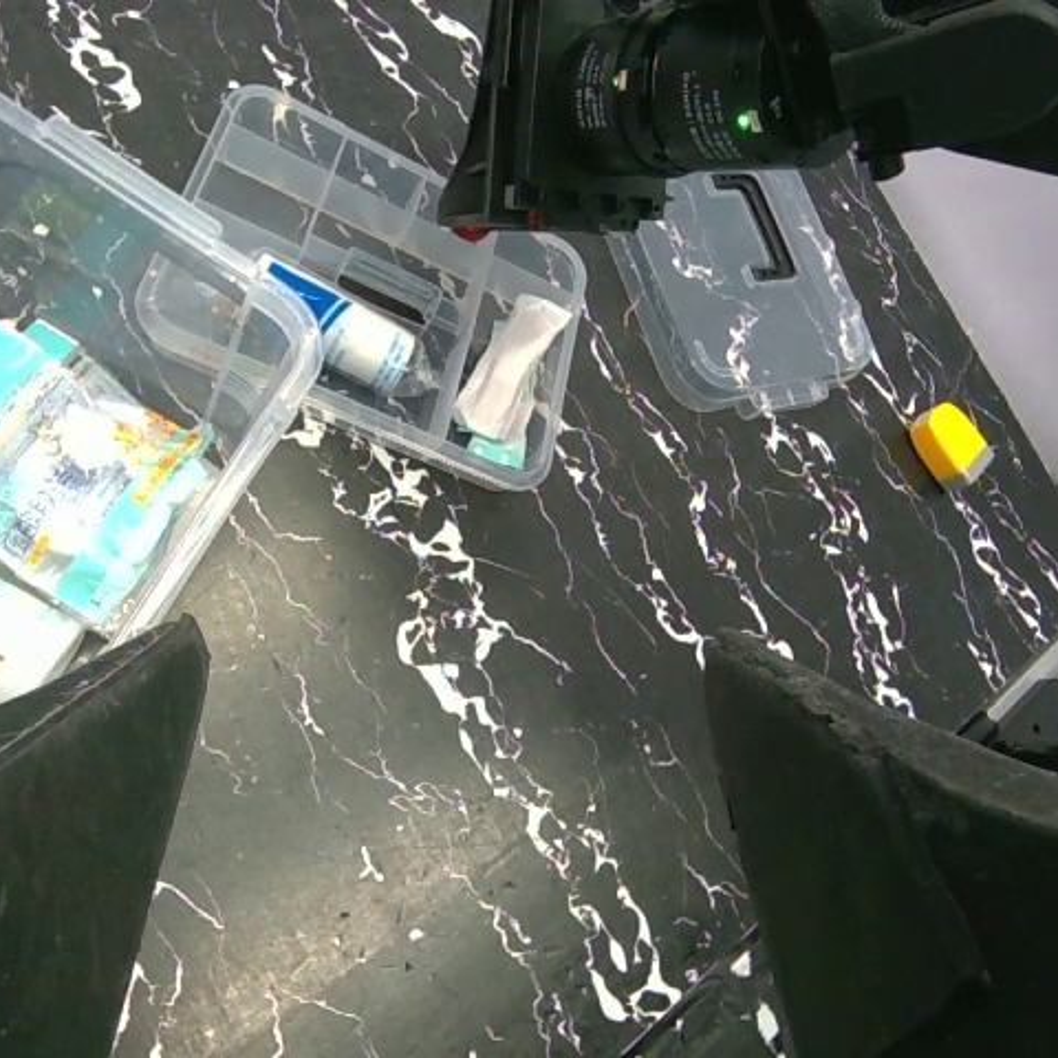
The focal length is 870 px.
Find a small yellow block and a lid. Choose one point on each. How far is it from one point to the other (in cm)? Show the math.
Small yellow block: pixel (948, 441), depth ≈ 57.6 cm
Lid: pixel (748, 309), depth ≈ 56.0 cm
Difference in the image plane ≈ 16.4 cm
Depth difference = 57.6 - 56.0 = 1.6 cm
Straight-line distance = √(difference in the image plane² + depth difference²) = √(16.4² + 1.6²) = 16.5 cm
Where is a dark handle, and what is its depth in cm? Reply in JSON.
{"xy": [748, 192], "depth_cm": 58.8}
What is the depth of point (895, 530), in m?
0.558
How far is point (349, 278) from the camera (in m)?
0.439
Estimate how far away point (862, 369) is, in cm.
59.3
